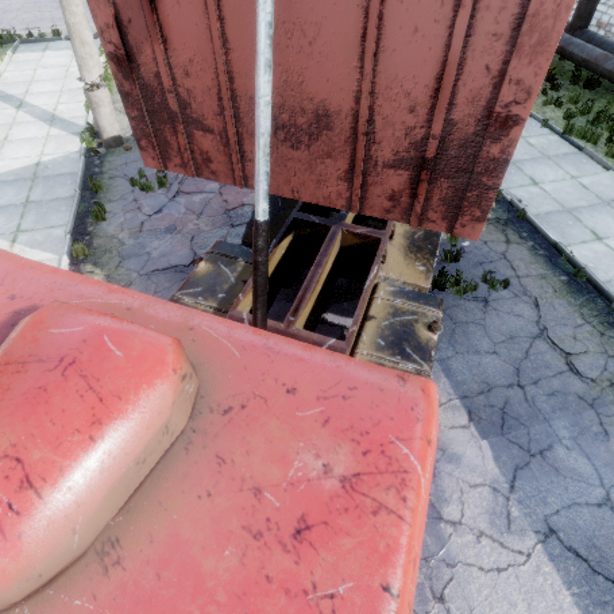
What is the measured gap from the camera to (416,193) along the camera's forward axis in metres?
3.26

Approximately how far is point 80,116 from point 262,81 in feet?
37.9

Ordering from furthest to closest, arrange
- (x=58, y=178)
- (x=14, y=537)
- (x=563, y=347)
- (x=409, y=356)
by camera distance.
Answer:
(x=58, y=178) → (x=563, y=347) → (x=409, y=356) → (x=14, y=537)

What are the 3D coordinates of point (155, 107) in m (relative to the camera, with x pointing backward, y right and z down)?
(-3.46, -1.26, -1.67)

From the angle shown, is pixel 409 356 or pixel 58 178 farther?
pixel 58 178

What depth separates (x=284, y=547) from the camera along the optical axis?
1.50 m

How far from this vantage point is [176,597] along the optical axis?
141 cm

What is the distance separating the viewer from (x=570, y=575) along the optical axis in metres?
4.81

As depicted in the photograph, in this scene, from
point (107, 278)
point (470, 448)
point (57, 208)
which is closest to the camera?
point (470, 448)

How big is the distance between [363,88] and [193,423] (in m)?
2.28

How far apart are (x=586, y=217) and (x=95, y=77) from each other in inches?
434

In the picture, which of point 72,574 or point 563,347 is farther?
point 563,347

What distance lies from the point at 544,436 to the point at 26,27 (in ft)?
72.7

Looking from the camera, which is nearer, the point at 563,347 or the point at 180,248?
the point at 563,347

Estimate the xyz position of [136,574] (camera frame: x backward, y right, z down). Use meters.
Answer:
(-1.44, -0.54, 0.85)

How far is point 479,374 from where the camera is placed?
21.0ft

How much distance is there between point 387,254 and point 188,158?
318 cm

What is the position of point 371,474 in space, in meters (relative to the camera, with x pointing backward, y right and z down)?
(-1.65, 0.24, 0.61)

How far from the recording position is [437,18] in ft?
7.56

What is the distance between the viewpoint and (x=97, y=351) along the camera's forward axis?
5.41ft

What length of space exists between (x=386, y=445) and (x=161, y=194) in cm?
870

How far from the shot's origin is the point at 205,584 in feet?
4.69

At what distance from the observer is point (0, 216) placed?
28.1 ft
